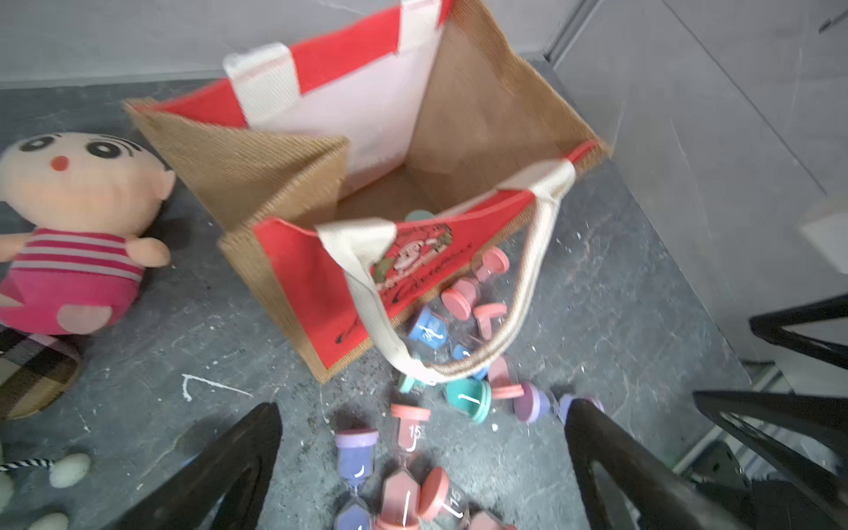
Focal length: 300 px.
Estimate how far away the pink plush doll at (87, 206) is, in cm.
25.9
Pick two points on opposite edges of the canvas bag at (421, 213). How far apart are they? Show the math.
Physical size ≈ 23.0 cm
Opposite edges: (306, 42), (510, 343)
Size in pixels = √((510 - 306)² + (343 - 42)²) = 364 px
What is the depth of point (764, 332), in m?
0.221
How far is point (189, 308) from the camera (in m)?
0.319
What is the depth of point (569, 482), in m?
0.360
